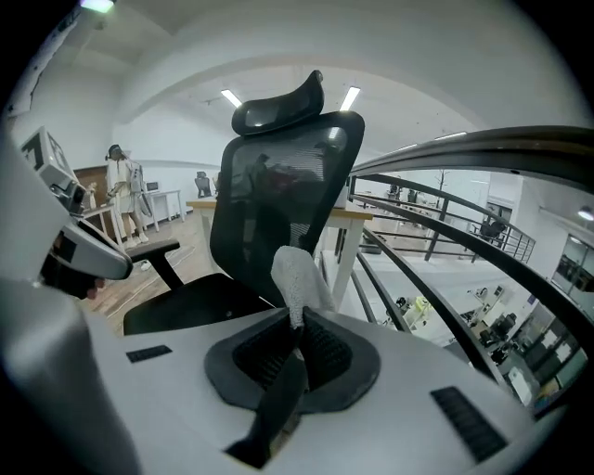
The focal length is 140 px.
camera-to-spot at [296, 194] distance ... 12.0 inches
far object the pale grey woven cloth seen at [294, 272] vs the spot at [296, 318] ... the pale grey woven cloth seen at [294, 272]
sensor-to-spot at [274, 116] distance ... 13.4 inches
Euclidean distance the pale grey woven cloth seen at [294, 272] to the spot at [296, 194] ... 8.9 inches
